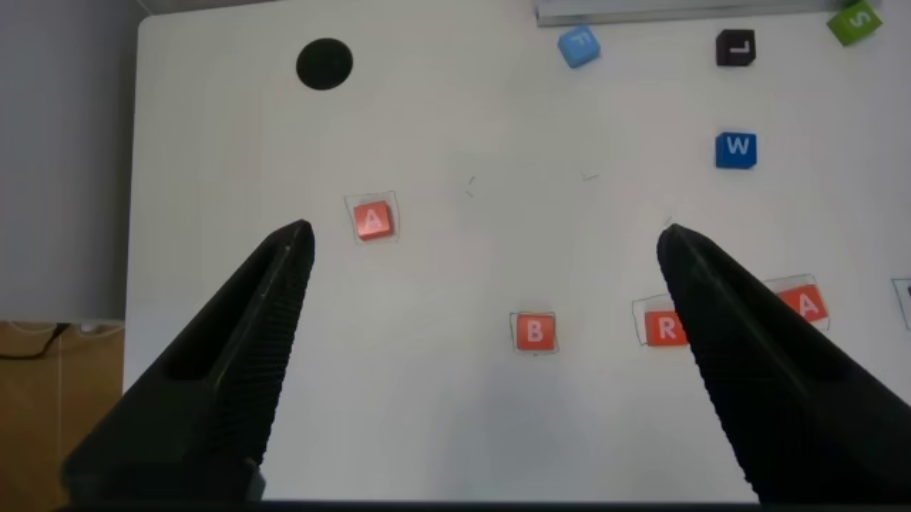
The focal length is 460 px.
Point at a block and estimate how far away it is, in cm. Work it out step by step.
Position in the image: (580, 49)
Edges: (562, 55), (595, 38)
Span in the image = sqrt((595 - 562)^2 + (55 - 38)^2) = 37 px
Physical span ≈ 3.4 cm
Distance from the camera = focal length * physical span / span in the image = 460 * 3.4 / 37 = 42.3 cm
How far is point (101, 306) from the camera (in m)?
0.450
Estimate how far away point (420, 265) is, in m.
0.425
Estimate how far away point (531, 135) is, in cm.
44.2
